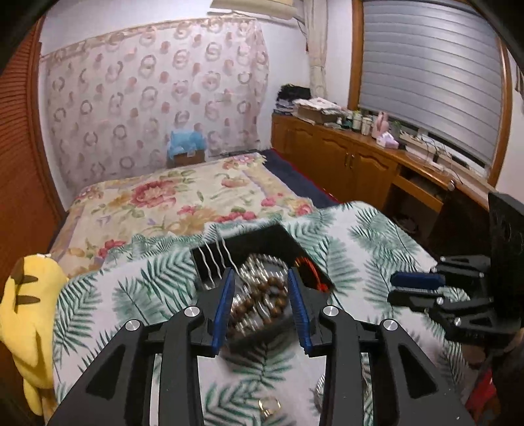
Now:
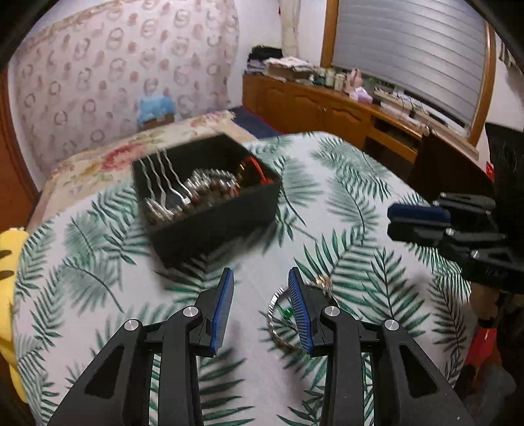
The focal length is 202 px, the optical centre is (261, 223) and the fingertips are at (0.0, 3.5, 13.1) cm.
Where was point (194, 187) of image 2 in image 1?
[252, 281]
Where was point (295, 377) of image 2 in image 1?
out of view
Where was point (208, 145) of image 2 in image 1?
[263, 235]
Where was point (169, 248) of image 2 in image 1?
[239, 343]
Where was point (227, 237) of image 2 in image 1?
[284, 328]
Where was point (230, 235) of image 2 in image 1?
[286, 327]
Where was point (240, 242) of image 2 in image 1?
[293, 333]
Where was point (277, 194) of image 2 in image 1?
[329, 297]
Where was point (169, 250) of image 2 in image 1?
[238, 344]
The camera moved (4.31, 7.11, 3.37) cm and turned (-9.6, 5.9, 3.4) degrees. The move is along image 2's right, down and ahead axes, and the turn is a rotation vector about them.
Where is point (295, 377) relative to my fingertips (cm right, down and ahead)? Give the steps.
Same point in image 1: out of view, so can't triangulate
Estimated depth ~ 11.6 cm
Right of the camera ~ 2.5 cm
Down from the camera ~ 11.5 cm
Offset = (right, down, depth) - fingertips = (2.5, 11.5, 11.6) - (0.0, 3.5, 13.1) = (2.5, 8.0, -1.5) cm
If I closed now, would that point be between the fingertips? no
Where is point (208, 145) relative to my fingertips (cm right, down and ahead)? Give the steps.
Same point in image 1: (263, 235)
Lens distortion: too large to triangulate
Estimated depth ~ 24.4 cm
Right of the camera ~ -6.9 cm
Down from the camera ~ -10.2 cm
Offset = (right, down, depth) - fingertips = (-6.9, -10.2, 24.4) - (0.0, 3.5, 13.1) = (-6.9, -13.7, 11.3) cm
If I closed now, would that point be between the fingertips? no
